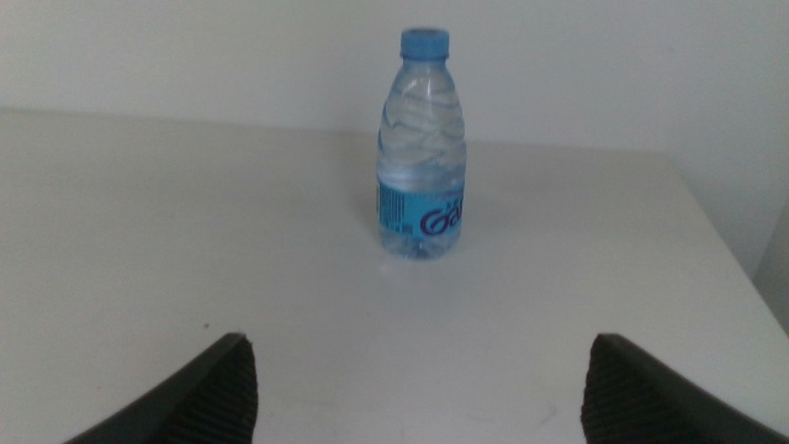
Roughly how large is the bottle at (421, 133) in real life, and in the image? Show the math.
Real size ≈ 16.3 cm
Edge pixels: (421, 28), (421, 258)
Apparent size = 258 − 28 = 230 px
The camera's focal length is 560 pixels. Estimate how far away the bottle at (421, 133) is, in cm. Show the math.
Distance = focal length × real size ÷ apparent size = 560 × 16.3 ÷ 230 = 39.7 cm
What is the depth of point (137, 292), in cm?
39.0
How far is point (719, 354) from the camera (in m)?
0.349
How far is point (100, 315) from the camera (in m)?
0.369
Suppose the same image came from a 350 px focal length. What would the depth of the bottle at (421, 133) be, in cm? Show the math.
Distance = focal length × real size ÷ apparent size = 350 × 16.3 ÷ 230 = 24.8 cm
